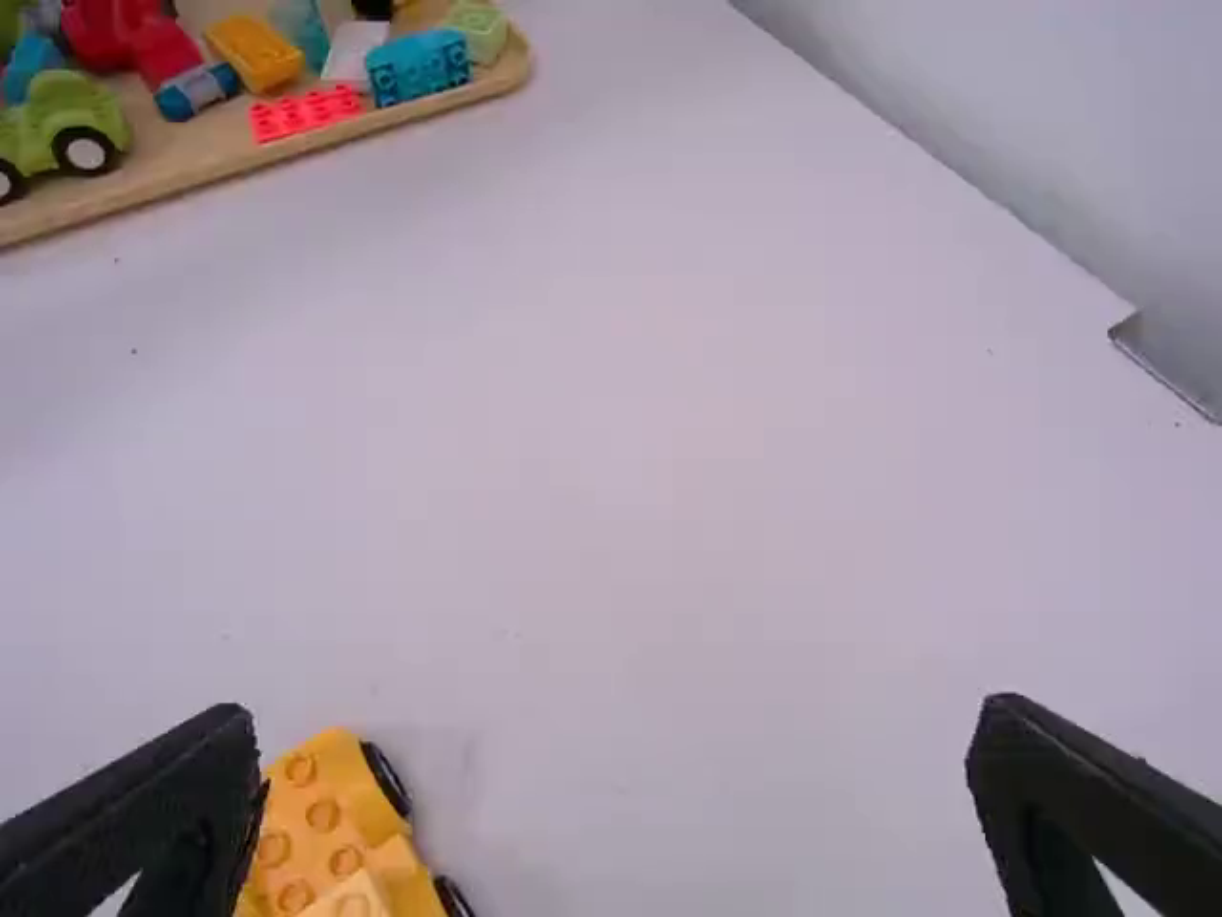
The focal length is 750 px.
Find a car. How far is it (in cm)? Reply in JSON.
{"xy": [69, 128], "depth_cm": 39.6}
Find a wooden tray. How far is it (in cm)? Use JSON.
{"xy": [176, 157], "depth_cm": 42.6}
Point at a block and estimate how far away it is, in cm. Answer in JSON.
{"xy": [249, 42], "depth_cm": 45.1}
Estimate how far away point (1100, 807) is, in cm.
7.1
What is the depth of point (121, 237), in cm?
39.5
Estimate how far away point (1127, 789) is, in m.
0.067
